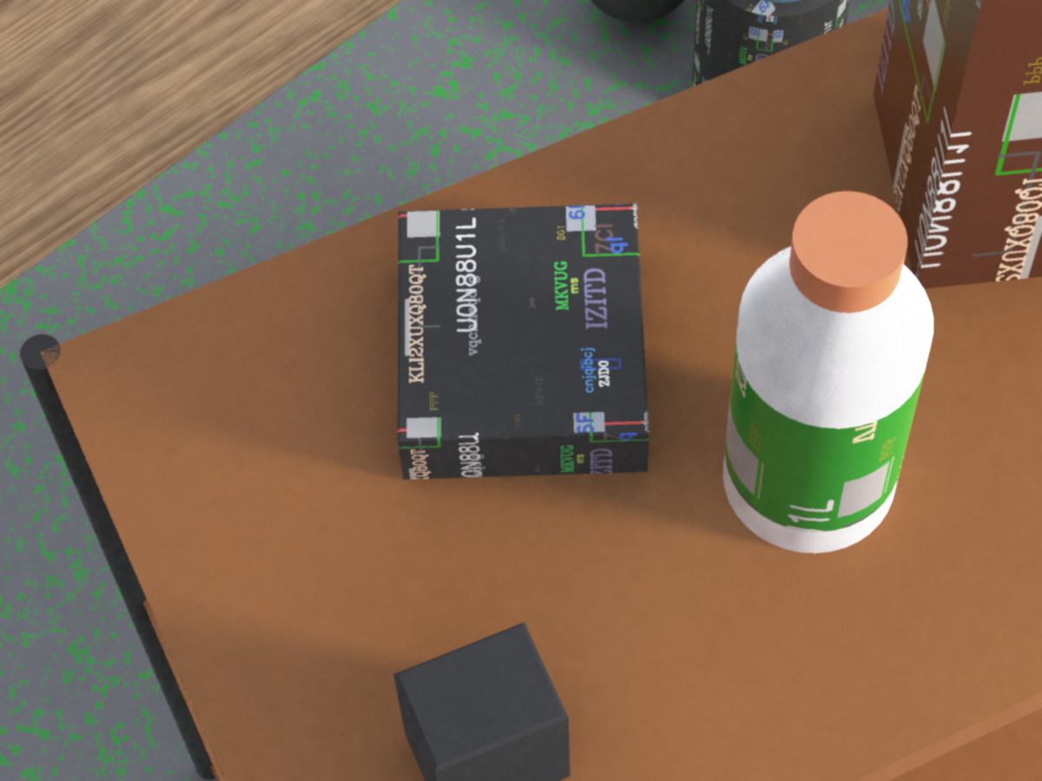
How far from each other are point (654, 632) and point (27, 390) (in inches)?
22.82

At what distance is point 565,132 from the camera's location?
1279mm

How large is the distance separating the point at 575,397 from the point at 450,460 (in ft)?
0.143

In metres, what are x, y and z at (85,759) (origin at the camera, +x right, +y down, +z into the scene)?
(-0.205, 0.174, 1.112)

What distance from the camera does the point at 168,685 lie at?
100.4 centimetres

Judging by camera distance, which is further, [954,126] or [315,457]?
[315,457]

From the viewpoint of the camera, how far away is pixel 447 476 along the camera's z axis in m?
0.741

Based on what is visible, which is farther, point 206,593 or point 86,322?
point 86,322

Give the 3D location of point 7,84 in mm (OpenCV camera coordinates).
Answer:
(-476, -284, 2192)

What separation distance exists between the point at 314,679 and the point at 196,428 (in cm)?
9.6

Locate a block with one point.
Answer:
[485, 713]

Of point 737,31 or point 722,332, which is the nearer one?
point 722,332

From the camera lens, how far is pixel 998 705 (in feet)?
2.301

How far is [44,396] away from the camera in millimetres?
783

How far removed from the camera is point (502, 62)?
1.304 metres

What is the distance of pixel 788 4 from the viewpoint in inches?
46.29

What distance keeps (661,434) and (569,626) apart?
72 mm

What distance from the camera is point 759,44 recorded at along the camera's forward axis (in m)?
1.199
